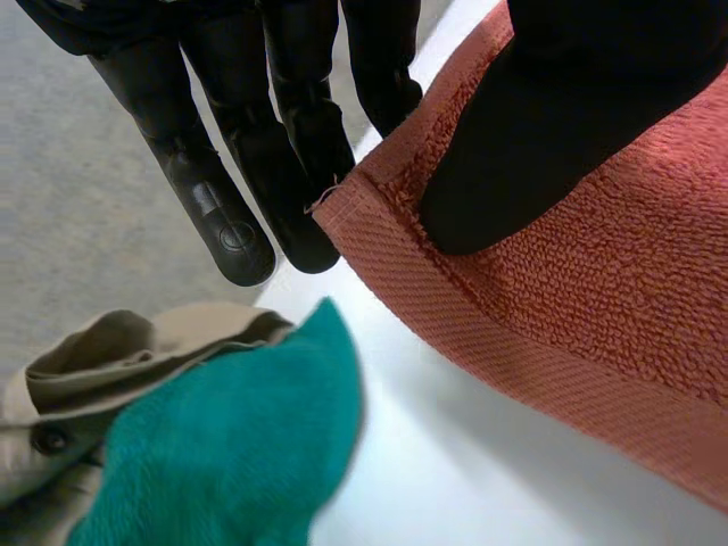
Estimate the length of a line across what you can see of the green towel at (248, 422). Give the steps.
Real size ≈ 12.5 cm
Edges: (115, 422), (357, 422)
Size in the image = 357 - 115 = 242 px
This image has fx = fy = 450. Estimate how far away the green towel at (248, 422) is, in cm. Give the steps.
Depth = focal length × real size / size in the image = 450 × 12.5 / 242 = 23.2 cm
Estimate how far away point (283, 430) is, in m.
0.230
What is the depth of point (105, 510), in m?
0.185
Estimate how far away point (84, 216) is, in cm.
51.6
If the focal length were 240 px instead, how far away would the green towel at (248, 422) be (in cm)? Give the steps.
Depth = focal length × real size / size in the image = 240 × 12.5 / 242 = 12.4 cm
